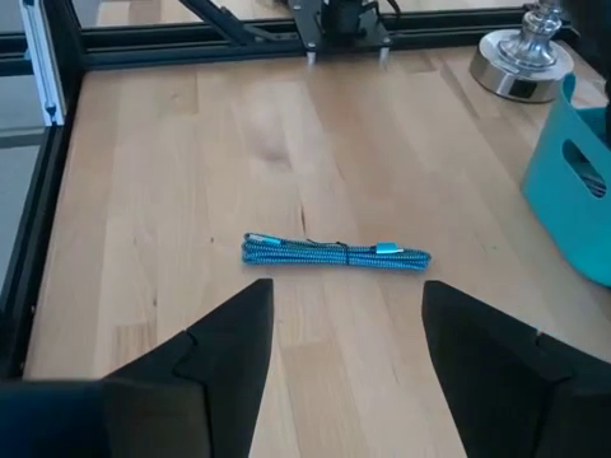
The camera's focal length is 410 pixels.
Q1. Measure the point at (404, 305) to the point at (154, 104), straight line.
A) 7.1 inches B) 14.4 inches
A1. B)

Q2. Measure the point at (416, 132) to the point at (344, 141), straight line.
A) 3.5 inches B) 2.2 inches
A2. A)

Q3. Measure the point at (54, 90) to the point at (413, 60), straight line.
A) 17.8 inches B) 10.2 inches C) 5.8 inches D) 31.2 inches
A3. A)

